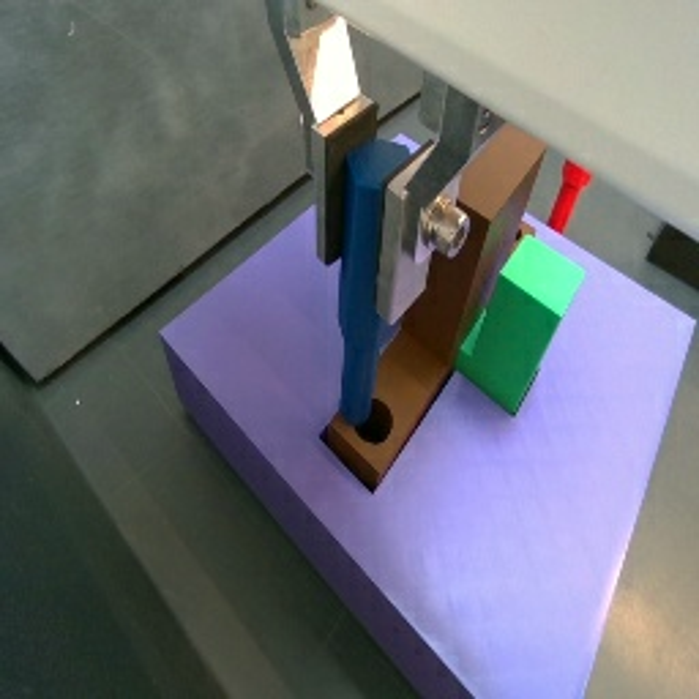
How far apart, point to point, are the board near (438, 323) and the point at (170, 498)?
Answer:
roughly 6.6 inches
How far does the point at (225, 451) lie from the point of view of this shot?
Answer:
roughly 9.8 inches
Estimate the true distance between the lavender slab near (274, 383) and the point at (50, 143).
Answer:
roughly 7.9 inches
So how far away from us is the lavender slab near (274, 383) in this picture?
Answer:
roughly 8.7 inches
